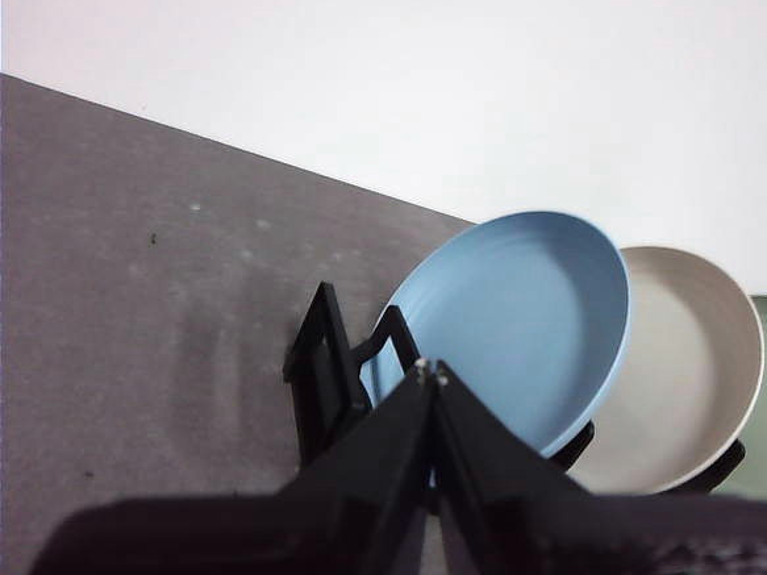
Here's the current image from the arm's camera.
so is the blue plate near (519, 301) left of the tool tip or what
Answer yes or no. no
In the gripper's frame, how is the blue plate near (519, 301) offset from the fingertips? right by 62 millimetres, down by 104 millimetres, forward by 270 millimetres
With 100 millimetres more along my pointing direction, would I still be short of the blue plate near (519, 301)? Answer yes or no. yes
